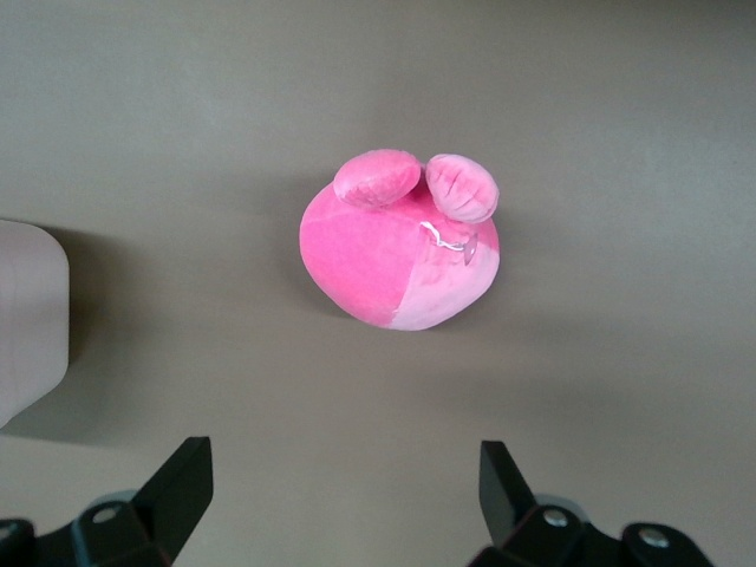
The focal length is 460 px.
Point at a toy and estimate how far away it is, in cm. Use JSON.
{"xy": [399, 239], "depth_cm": 35.2}
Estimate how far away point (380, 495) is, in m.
0.555
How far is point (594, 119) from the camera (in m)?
0.468
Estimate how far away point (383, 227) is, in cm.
35.3
